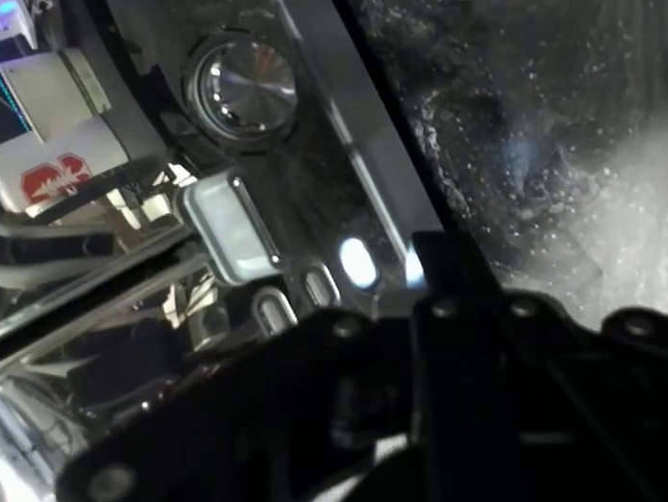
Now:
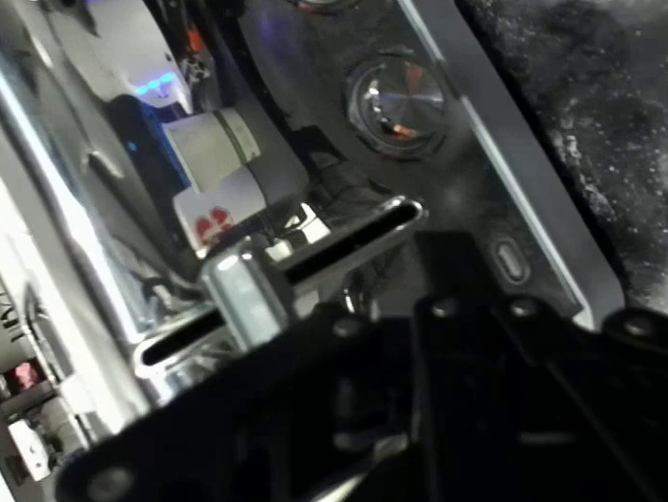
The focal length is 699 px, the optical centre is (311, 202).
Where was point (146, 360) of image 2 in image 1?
out of view
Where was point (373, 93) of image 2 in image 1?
[215, 75]
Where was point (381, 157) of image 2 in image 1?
[224, 149]
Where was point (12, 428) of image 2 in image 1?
out of view
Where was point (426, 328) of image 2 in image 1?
on the gripper
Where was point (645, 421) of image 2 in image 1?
on the gripper
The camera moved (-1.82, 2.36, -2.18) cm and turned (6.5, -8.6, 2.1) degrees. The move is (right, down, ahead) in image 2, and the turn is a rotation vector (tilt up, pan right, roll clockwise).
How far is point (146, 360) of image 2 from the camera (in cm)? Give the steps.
Match in image 1: out of view, so can't triangulate
Depth: about 20.4 cm
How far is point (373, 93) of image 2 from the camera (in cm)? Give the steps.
Match in image 1: (215, 75)
Lens distortion: small
Corrected for the turn = (215, 75) rotated by (-6.5, 8.6, -2.1) degrees = (318, 158)
Shift in y = 158 - 93 = 65 px
Pixels from centre = 158 - 202 = -44 px
Depth = (focal length * move down - pixels from centre * move ahead) / shift = (699 * 2.36 - (-44) * (-2.18)) / 65 = (1649.64 - 95.92) / 65 = 1553.72 / 65 = 23.9 cm
